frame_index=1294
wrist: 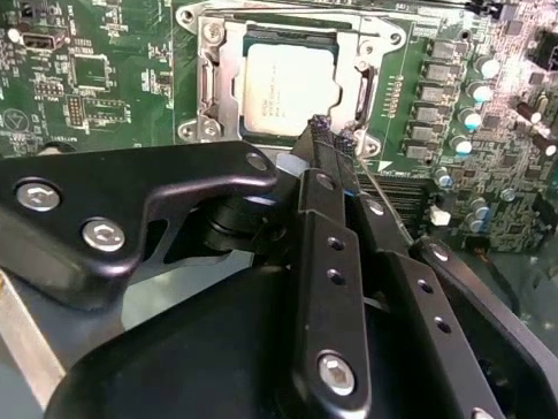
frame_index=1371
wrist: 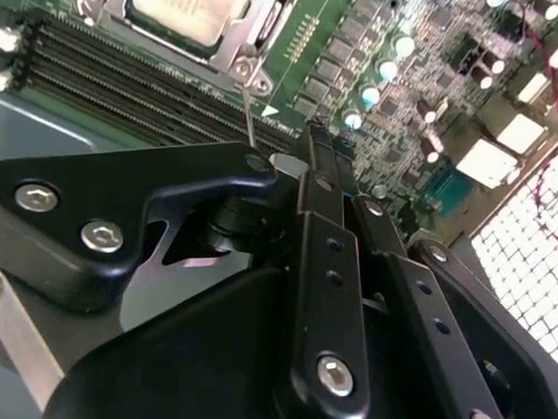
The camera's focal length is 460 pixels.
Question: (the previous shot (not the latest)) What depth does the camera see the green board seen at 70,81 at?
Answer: Estimated at 0.213 m.

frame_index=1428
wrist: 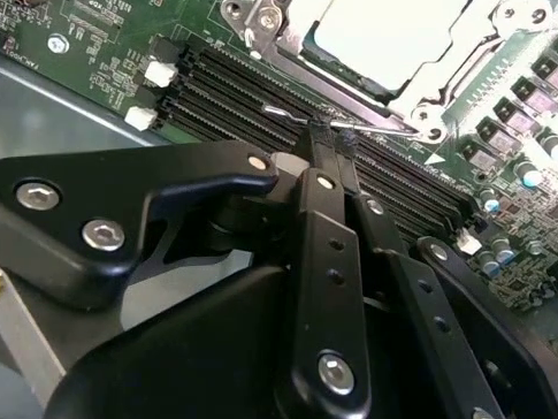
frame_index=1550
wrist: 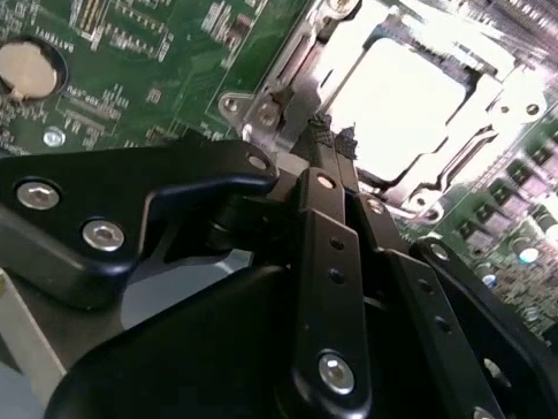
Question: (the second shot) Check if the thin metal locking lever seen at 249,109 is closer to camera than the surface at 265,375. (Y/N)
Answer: N.

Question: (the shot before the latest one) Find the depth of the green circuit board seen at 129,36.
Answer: Roughly 0.169 m.

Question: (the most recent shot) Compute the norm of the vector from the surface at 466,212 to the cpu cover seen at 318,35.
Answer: roughly 0.098 m

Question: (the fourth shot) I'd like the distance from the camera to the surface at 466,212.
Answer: About 0.189 m.

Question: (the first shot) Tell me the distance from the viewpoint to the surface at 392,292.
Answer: The surface at 392,292 sits about 0.093 m away.

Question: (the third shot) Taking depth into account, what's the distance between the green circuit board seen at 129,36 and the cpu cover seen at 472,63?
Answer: approx 0.128 m

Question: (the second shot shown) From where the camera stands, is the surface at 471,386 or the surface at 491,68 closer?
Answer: That's the surface at 471,386.

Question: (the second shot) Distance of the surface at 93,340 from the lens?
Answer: Looks like 0.069 m.

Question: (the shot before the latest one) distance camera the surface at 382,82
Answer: The camera is 0.166 m from the surface at 382,82.

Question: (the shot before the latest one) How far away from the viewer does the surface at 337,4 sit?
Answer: 0.150 m, roughly.

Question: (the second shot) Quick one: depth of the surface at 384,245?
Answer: The surface at 384,245 sits about 0.108 m away.

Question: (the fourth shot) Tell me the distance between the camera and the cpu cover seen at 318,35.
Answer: Its depth is about 0.144 m.

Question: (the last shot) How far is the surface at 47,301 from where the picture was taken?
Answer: The surface at 47,301 sits about 0.071 m away.

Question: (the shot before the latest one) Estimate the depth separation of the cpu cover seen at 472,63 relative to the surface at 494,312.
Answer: 0.062 m, approximately.

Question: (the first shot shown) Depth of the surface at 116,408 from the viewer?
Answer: Maybe 0.055 m.

